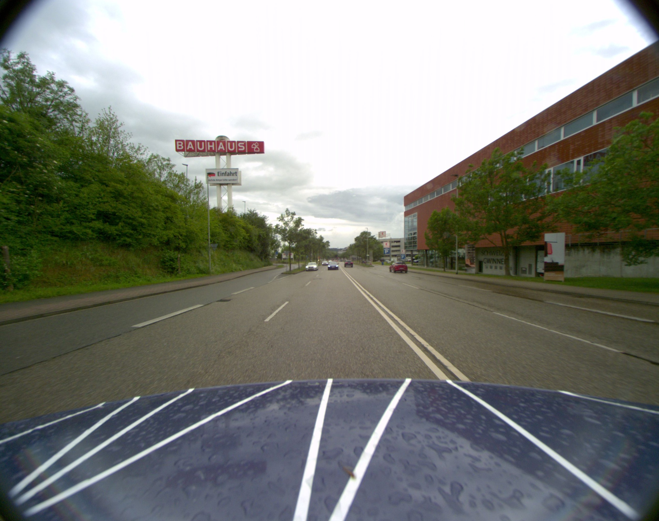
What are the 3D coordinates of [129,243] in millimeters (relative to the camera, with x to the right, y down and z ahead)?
(-13581, -1292, 15611)

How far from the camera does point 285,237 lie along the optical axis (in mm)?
29813

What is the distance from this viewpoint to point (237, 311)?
8077 mm

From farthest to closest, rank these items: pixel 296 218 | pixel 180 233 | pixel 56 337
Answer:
1. pixel 296 218
2. pixel 180 233
3. pixel 56 337

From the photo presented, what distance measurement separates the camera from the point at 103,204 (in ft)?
47.0

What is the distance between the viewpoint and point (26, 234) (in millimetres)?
10389

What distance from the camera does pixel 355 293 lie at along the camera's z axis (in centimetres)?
1146

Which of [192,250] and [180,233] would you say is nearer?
[180,233]

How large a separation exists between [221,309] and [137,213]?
1237cm

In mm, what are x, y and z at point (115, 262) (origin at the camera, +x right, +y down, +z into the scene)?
(-13126, -63, 14137)

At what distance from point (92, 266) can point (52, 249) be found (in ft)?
5.95

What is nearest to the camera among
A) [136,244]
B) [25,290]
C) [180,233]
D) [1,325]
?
[1,325]

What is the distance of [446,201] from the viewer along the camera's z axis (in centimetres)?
4083

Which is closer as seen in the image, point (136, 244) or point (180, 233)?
point (136, 244)

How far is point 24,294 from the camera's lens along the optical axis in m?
9.21

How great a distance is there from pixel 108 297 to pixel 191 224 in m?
12.9

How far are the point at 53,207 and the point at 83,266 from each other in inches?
123

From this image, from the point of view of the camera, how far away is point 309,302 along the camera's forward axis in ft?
30.6

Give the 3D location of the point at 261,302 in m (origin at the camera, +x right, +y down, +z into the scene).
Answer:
(-2.92, 1.66, 9.77)

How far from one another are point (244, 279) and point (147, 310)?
12.6m

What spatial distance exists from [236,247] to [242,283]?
21.0 metres

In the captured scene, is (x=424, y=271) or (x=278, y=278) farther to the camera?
(x=424, y=271)

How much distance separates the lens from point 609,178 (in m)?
9.38
